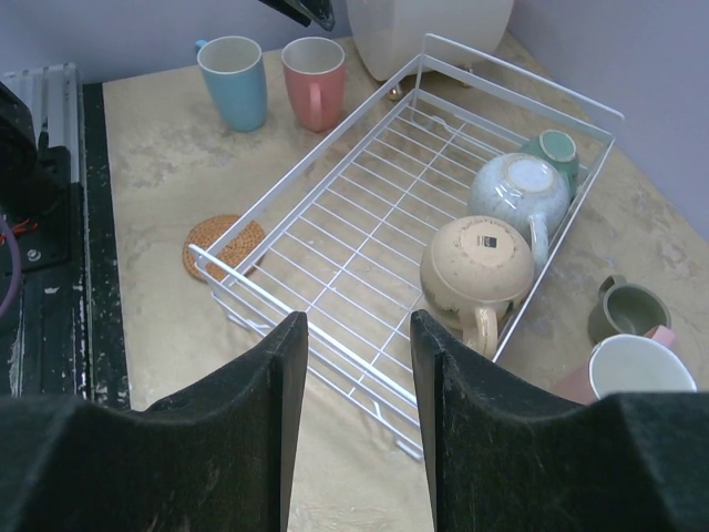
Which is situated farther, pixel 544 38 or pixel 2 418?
pixel 544 38

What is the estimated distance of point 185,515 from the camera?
0.180ft

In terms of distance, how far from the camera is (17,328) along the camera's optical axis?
45.8 centimetres

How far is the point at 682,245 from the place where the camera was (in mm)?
545

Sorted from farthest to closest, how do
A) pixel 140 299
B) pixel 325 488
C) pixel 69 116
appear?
pixel 69 116 > pixel 140 299 > pixel 325 488

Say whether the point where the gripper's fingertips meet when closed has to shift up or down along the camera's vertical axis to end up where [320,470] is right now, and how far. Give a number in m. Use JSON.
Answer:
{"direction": "down", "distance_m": 0.167}

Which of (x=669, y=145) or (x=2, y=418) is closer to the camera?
(x=2, y=418)

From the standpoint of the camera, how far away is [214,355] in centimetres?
45.6

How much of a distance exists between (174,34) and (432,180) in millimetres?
492

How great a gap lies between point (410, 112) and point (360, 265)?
0.944 ft

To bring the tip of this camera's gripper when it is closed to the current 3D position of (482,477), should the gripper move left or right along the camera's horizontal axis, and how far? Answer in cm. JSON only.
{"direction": "right", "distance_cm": 1.9}

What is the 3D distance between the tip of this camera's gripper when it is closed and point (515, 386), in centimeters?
7.4

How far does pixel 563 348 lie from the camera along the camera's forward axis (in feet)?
1.536

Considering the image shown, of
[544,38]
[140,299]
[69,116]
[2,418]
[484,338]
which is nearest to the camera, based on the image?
[2,418]

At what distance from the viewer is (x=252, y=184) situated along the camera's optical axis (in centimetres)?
58.0

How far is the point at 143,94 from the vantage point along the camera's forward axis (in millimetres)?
674

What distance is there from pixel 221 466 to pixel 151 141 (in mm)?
665

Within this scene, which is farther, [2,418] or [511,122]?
[511,122]

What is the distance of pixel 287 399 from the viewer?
0.104 metres

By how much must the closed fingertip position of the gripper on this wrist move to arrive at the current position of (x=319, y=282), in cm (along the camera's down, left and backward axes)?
(-0.4, 4.8, -35.3)

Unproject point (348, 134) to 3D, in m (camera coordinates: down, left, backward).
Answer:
(-0.200, 0.020, -0.634)

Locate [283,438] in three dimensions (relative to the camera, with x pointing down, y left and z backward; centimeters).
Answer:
(3.8, 1.8, -10.0)

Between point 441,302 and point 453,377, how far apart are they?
0.991ft

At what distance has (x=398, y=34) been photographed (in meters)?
0.553

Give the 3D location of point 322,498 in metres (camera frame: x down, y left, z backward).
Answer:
(0.203, 0.035, -0.387)

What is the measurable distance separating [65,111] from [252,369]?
74.2 centimetres

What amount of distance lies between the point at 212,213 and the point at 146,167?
0.132 metres
